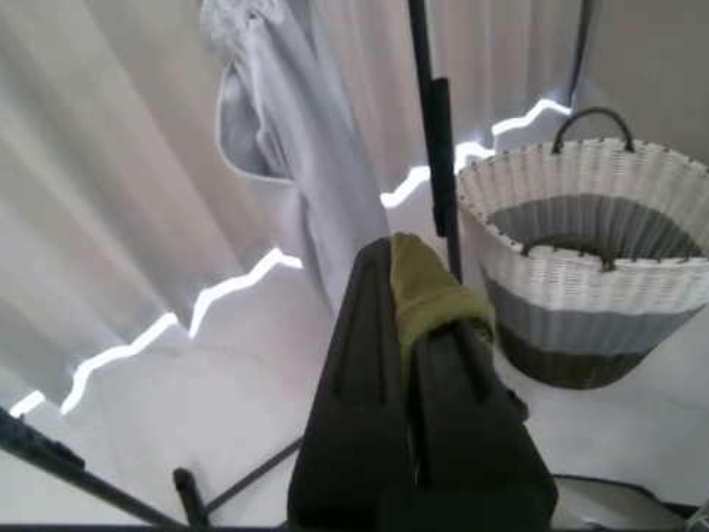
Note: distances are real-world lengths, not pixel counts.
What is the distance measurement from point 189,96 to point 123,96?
14.6 cm

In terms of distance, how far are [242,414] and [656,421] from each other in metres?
0.958

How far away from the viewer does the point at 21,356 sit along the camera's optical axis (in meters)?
1.257

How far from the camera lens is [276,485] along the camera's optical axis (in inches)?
42.63

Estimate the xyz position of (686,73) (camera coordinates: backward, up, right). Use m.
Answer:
(-1.322, 0.531, 0.913)

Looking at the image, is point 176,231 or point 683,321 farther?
point 176,231

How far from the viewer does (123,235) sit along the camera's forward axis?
124.1 centimetres

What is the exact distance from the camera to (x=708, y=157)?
1.366 m

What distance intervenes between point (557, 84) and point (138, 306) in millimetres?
1584

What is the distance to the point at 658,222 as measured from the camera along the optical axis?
996 mm

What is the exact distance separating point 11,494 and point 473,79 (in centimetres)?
180.0

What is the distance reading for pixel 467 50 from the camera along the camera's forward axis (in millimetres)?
1522

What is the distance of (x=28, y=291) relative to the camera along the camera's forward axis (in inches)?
47.54

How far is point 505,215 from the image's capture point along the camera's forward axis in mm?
1121

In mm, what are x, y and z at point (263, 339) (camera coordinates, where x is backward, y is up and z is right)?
(-1382, -211, -260)

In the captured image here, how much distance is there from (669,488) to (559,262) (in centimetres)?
53.9

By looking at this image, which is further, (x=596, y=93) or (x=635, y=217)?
(x=596, y=93)

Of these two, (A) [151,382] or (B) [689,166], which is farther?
(A) [151,382]

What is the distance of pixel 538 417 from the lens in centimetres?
107.8

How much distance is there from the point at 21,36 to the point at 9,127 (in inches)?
7.36

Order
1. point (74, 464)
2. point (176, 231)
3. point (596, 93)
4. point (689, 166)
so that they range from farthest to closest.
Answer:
1. point (596, 93)
2. point (176, 231)
3. point (689, 166)
4. point (74, 464)

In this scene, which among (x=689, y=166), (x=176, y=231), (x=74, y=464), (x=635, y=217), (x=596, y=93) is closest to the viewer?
(x=74, y=464)

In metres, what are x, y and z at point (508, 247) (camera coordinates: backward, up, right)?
(-0.834, 0.032, 0.267)
